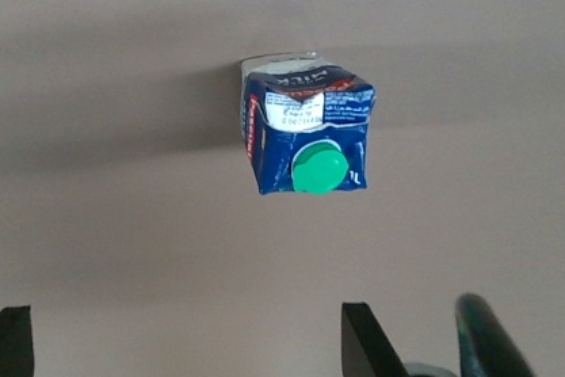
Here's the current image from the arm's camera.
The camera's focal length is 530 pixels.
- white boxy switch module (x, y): no white boxy switch module in view
